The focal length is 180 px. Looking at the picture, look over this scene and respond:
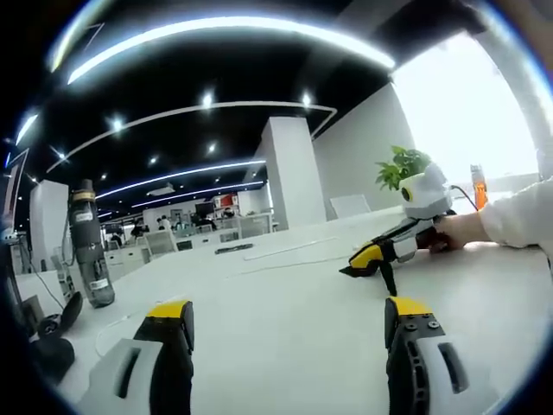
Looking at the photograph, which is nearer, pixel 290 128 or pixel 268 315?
pixel 268 315

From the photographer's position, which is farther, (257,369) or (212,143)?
(212,143)

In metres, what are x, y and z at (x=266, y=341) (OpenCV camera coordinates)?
(-0.014, 0.105, 0.125)

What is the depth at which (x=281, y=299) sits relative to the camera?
0.653 feet

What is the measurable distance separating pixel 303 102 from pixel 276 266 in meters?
3.121

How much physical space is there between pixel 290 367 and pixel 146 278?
0.403m

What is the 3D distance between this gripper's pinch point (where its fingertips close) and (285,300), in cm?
8.7

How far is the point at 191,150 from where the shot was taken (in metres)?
3.507

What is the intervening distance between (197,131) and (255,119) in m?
1.153

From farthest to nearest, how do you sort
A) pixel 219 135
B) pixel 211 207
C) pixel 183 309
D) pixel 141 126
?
pixel 211 207, pixel 219 135, pixel 141 126, pixel 183 309

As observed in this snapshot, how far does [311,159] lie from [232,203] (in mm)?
2814

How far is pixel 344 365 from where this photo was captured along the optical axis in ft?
0.273

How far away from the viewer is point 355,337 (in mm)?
108

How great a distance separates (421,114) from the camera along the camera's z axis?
155.0 cm

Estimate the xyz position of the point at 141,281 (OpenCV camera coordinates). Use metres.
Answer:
(-0.325, 0.150, 0.299)

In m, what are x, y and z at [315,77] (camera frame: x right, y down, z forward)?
(0.488, -2.060, 2.083)

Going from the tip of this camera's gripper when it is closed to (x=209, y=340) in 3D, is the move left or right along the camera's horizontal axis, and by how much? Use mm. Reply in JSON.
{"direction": "left", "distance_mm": 65}

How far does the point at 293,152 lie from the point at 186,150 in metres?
2.398

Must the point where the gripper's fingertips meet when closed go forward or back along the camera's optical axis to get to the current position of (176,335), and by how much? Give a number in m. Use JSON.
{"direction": "back", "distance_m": 0.065}

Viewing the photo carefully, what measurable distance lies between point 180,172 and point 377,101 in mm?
4621

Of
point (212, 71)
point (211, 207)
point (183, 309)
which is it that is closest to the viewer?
point (183, 309)

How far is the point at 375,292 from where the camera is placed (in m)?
0.165

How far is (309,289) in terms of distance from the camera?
214 millimetres

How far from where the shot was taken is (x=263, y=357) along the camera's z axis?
4.12 inches

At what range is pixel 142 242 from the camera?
193.6 cm

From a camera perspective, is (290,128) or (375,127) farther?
(290,128)

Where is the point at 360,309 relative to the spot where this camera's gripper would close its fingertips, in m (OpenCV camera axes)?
(0.076, 0.039, 0.020)
